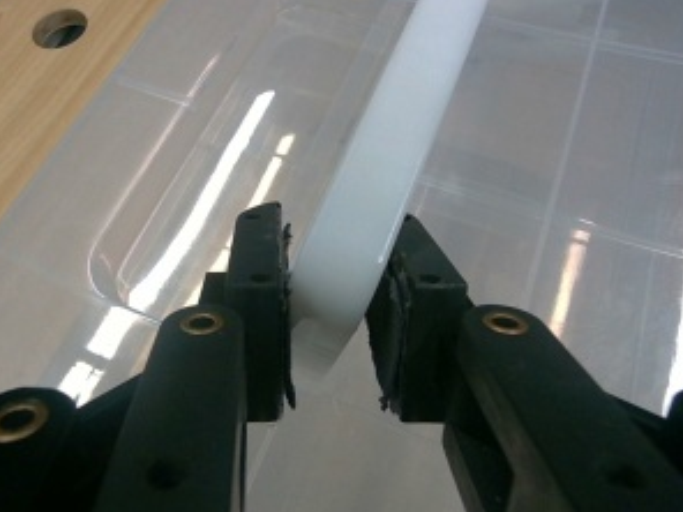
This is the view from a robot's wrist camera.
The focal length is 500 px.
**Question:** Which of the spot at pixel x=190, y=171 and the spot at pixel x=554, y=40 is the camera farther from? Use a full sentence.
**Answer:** Of the pair the spot at pixel x=190, y=171 and the spot at pixel x=554, y=40, the one farther out is the spot at pixel x=554, y=40.

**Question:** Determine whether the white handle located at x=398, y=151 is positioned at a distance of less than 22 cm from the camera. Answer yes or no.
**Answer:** yes

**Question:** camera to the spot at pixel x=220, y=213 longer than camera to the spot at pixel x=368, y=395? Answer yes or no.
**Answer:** yes

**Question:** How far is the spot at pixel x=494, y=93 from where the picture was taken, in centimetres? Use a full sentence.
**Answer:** From where the picture was taken, the spot at pixel x=494, y=93 is about 37.4 cm away.

